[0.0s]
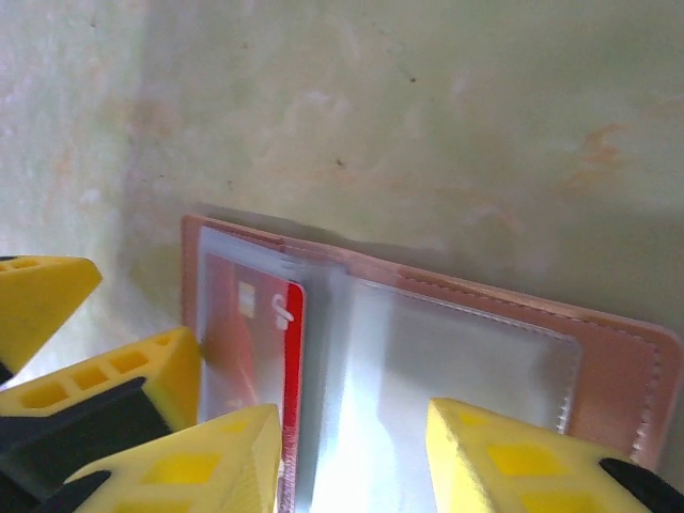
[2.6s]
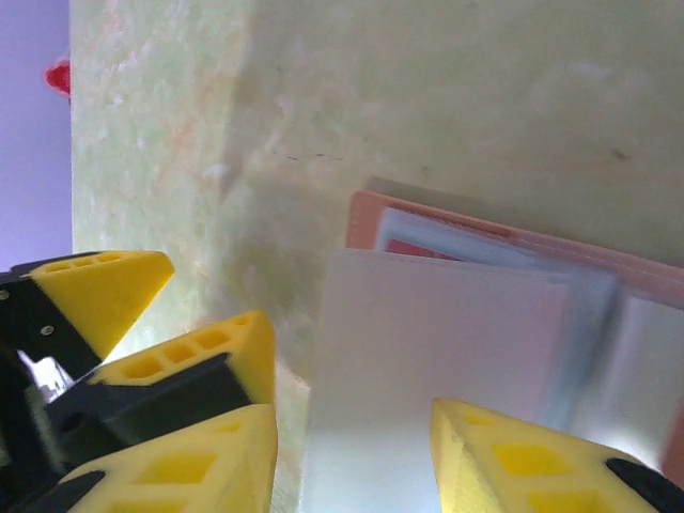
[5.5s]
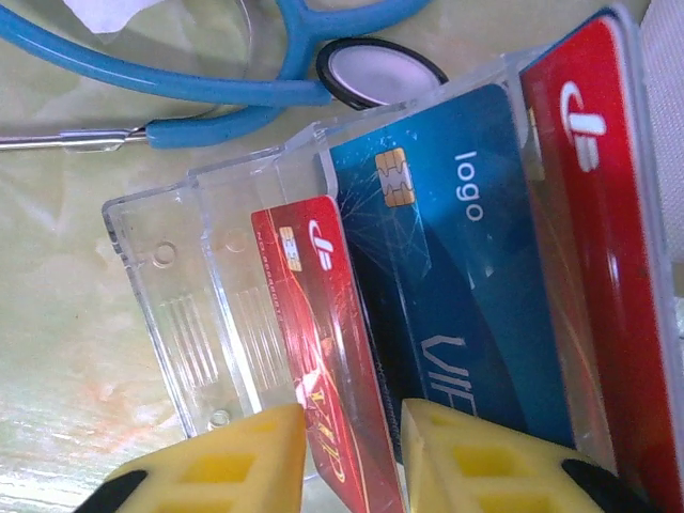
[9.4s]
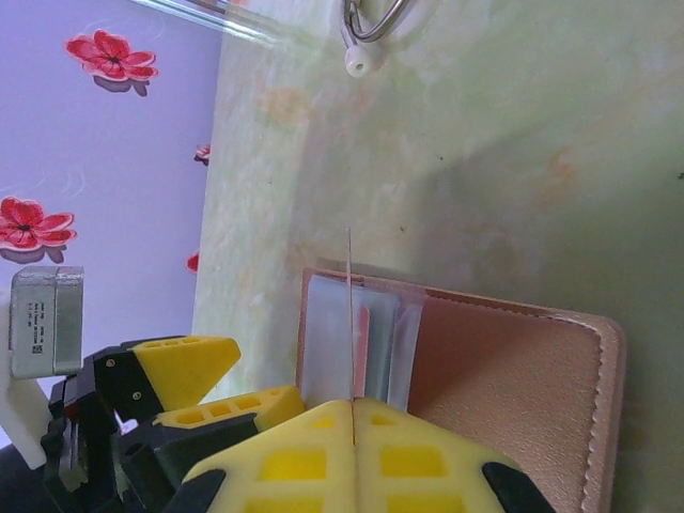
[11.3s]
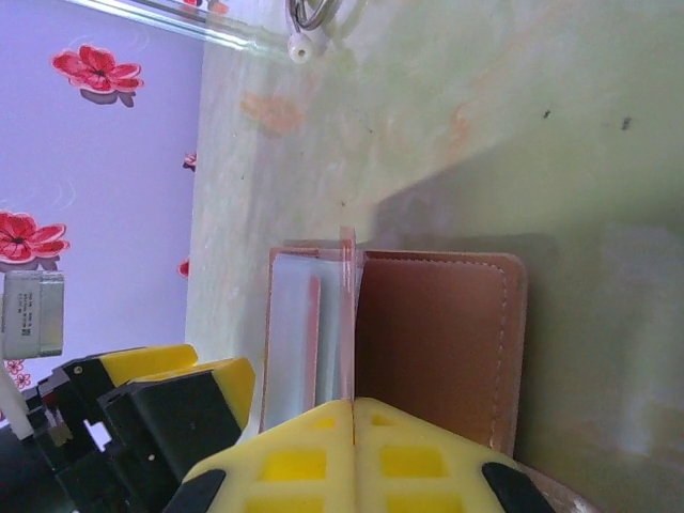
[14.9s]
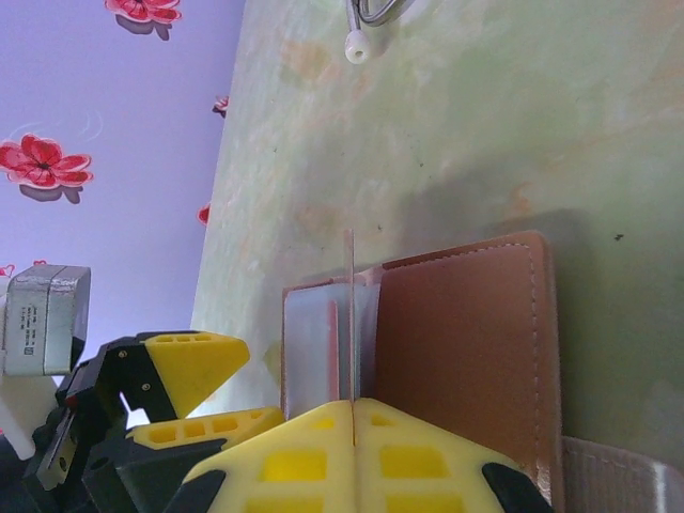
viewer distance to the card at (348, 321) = 5.6 inches
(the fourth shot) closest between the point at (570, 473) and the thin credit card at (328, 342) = the point at (570, 473)
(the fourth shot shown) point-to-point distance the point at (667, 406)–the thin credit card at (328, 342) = 4.7 inches
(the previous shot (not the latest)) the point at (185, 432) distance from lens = 7.4 inches
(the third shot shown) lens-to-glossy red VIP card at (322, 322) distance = 3.6 inches
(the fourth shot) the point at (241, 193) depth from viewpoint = 15.7 inches
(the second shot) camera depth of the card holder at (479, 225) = 4.8 inches
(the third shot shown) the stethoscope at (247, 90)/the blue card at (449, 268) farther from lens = the stethoscope
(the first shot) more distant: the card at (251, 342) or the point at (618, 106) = the card at (251, 342)
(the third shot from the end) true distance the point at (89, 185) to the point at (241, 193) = 13.1 inches
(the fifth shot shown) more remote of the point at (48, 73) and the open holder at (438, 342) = the point at (48, 73)
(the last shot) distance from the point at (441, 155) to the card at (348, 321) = 2.5 inches
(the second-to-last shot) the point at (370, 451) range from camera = 2.7 inches
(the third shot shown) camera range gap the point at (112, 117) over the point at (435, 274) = 2.0 inches
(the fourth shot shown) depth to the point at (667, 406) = 3.1 inches
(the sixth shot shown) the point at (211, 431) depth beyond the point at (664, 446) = 3.8 inches
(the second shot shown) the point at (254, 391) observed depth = 5.5 inches
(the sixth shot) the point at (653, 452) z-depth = 2.8 inches
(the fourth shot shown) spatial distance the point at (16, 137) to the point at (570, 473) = 27.9 inches
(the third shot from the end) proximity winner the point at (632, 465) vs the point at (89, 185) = the point at (632, 465)
